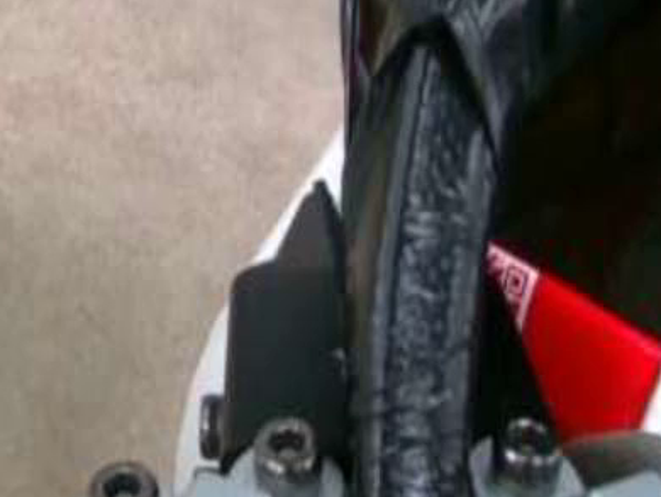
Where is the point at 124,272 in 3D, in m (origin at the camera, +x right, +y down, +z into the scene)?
(-0.213, 0.019, 0.839)

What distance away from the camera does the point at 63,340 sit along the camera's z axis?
0.756 m

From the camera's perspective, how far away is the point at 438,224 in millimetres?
95

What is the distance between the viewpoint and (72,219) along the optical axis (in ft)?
2.793

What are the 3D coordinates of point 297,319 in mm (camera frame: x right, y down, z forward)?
(-5, 7, 112)

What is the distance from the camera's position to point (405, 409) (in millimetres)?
90

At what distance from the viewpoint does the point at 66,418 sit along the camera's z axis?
70.9cm

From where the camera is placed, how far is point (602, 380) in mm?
159

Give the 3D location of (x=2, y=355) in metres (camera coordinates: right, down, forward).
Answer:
(-0.294, 0.072, 0.719)

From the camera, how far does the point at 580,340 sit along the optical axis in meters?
0.160

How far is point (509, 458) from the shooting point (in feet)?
0.319

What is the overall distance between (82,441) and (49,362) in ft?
0.238

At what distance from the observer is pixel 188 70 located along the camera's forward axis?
3.596 ft
